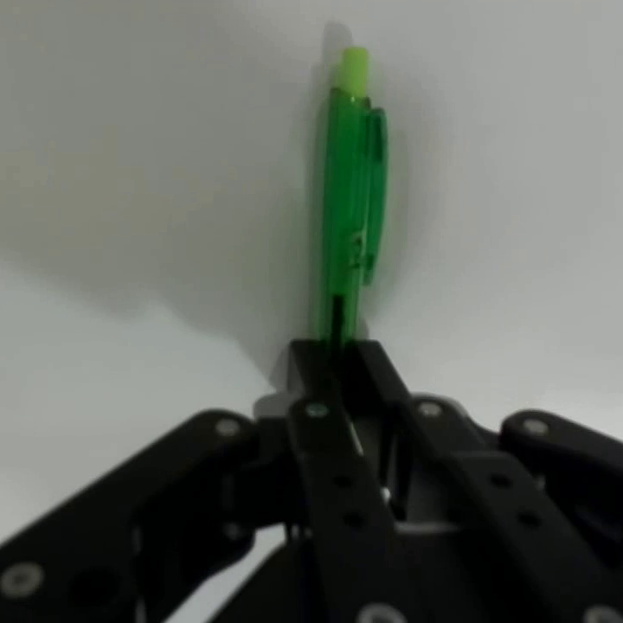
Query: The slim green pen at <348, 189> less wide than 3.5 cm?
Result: Yes
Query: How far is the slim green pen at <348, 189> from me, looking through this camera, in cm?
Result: 15.1 cm
